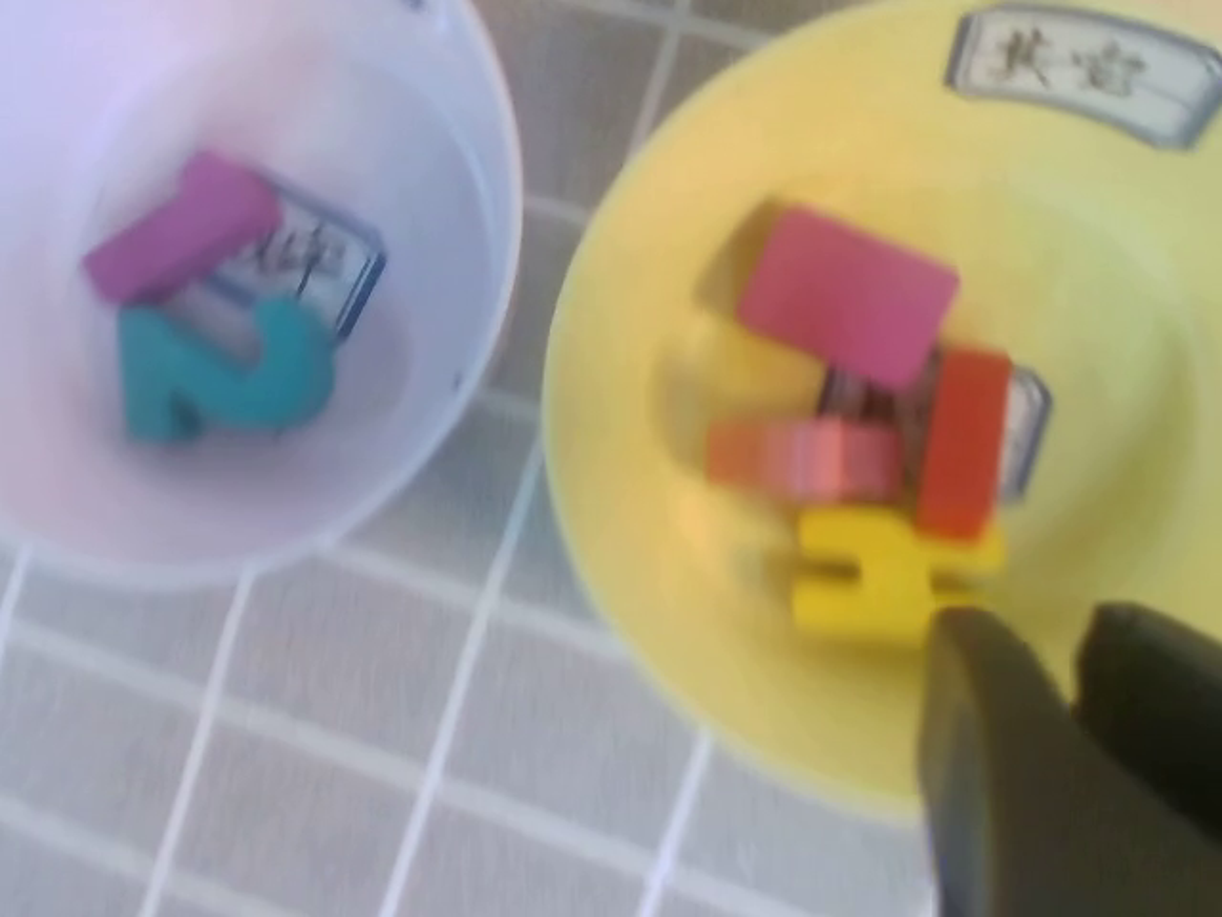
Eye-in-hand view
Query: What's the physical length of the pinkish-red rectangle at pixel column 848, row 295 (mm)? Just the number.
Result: 32
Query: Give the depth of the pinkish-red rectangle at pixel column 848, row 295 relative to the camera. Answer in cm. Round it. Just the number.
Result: 20
